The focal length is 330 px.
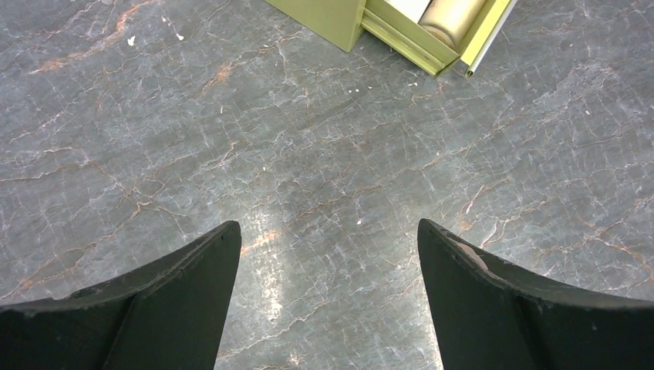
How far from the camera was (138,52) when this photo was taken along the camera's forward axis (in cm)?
32.8

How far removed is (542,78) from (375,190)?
0.215m

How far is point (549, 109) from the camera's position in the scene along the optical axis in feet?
1.137

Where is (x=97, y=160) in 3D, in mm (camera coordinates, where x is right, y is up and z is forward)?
(-227, 24, 319)

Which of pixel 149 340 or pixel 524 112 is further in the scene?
pixel 524 112

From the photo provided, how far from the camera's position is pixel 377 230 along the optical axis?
329mm

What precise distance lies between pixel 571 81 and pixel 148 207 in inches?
17.76

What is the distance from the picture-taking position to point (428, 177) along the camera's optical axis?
0.335 metres

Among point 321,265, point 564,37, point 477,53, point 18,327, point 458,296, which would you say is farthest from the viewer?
point 564,37

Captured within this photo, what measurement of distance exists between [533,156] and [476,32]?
147 mm

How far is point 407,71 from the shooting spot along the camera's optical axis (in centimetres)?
34.1

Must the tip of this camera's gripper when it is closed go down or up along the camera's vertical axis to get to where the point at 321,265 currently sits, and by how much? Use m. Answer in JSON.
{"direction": "down", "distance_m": 0.059}

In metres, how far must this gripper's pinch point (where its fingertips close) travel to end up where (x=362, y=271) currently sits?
0.190

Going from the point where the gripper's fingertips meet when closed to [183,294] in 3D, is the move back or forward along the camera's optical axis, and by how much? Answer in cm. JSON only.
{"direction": "back", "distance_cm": 6.0}

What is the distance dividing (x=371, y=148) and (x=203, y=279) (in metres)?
0.253

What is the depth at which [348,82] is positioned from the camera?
0.337 m

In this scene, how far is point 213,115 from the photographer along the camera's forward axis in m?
0.328

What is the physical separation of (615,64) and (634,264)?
0.212 m

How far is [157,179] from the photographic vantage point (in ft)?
1.053

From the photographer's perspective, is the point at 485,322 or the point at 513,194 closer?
the point at 485,322

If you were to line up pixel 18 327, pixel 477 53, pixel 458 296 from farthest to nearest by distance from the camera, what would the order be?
pixel 477 53
pixel 458 296
pixel 18 327

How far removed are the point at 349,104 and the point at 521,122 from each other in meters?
0.180

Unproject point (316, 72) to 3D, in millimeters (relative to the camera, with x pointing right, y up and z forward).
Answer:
(-16, 115, 336)

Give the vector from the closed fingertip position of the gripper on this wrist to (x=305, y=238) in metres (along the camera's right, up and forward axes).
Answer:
(-0.024, -0.032, 0.175)

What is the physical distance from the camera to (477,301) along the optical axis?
3.53 inches

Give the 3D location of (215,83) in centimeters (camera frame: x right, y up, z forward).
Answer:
(-11.6, 10.2, 33.0)

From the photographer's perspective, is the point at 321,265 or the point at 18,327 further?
the point at 321,265
